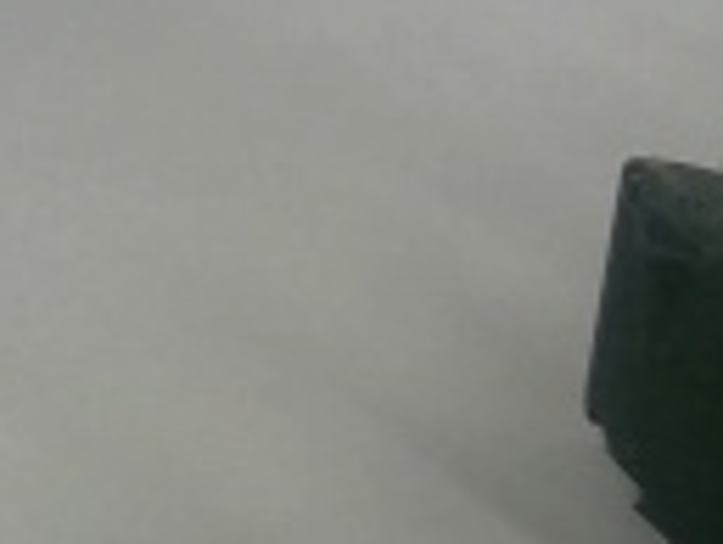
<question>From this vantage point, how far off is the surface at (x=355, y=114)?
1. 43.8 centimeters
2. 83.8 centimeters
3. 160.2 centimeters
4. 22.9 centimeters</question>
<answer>4</answer>
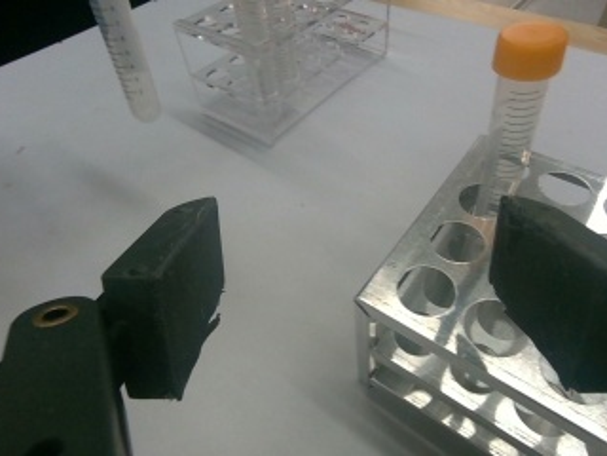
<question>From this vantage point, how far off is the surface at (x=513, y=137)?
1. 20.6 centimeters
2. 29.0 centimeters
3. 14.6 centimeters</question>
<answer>3</answer>
